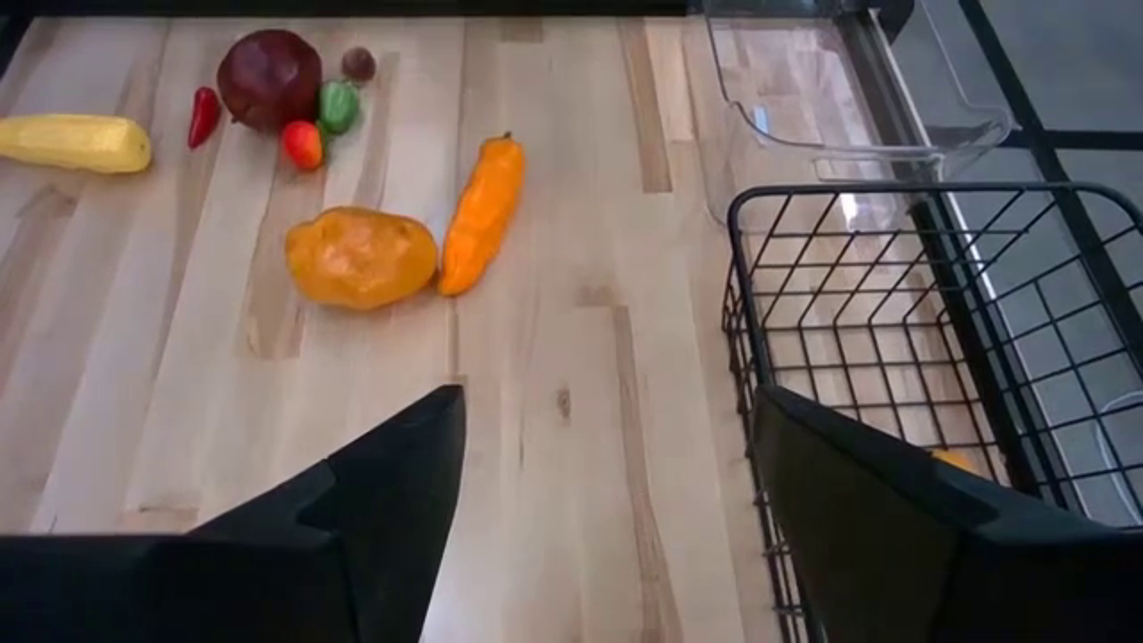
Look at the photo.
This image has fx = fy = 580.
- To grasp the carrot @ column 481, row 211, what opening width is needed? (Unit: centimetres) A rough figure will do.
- 4 centimetres
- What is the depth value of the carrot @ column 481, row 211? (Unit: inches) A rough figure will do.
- 16 inches
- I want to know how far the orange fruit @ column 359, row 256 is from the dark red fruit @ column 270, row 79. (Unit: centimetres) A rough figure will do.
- 17 centimetres
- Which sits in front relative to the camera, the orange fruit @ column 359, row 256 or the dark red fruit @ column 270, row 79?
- the orange fruit
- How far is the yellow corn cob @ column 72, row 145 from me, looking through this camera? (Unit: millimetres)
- 403 millimetres
